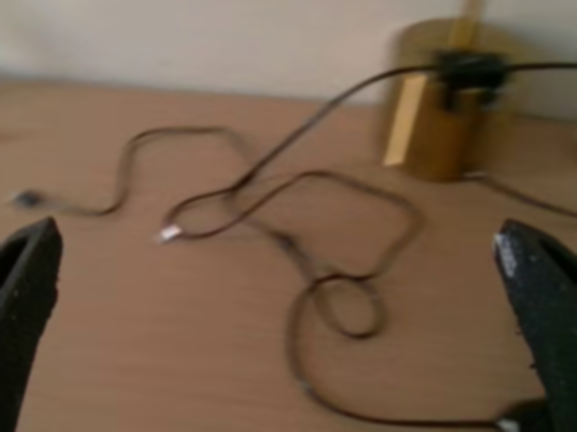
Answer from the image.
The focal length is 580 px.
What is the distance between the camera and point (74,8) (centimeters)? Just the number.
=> 58.6
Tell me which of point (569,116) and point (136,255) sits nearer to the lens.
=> point (136,255)
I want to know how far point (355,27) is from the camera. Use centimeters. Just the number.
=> 58.5
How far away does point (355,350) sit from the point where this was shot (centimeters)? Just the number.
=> 43.7
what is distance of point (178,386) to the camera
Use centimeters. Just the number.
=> 40.4
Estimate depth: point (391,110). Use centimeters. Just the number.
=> 54.5
